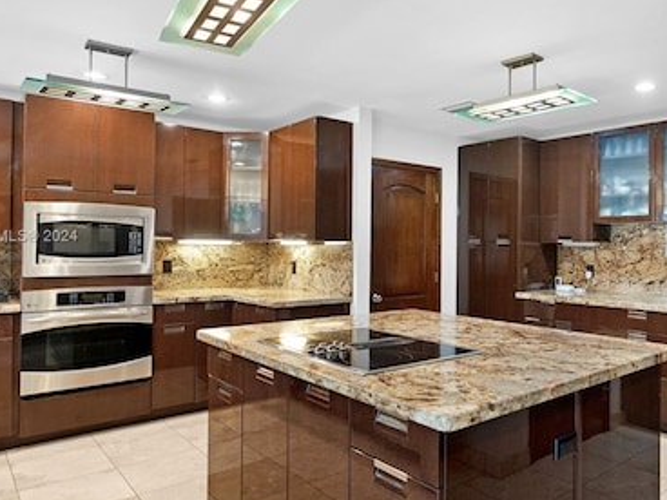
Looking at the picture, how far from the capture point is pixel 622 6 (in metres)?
2.28

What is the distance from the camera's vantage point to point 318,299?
172 inches

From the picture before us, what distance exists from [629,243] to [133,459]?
415cm

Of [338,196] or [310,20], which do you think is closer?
[310,20]

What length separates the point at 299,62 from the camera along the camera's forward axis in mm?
3365

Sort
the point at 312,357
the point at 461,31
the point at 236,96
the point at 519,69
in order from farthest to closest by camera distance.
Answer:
the point at 236,96, the point at 519,69, the point at 461,31, the point at 312,357

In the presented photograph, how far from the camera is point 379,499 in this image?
167 centimetres

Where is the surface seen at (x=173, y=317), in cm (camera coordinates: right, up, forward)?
(-118, -51, 449)

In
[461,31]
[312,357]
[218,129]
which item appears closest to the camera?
[312,357]

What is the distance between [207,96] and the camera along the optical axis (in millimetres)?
4296

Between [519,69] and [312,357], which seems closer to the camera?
[312,357]

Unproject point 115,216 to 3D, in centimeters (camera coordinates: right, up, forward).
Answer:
(-153, 25, 429)

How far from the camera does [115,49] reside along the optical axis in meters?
3.25

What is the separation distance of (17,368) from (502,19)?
12.2 ft

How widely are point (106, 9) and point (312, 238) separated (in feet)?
6.95

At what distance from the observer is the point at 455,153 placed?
547 centimetres

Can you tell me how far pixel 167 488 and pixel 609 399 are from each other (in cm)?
246

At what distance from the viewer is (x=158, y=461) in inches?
145

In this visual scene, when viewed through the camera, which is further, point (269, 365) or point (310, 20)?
point (310, 20)

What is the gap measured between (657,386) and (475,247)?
126 inches

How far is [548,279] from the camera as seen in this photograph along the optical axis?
5.13 meters

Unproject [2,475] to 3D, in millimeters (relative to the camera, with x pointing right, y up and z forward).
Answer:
(-1876, -1306, 3614)

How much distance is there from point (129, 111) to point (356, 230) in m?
1.89
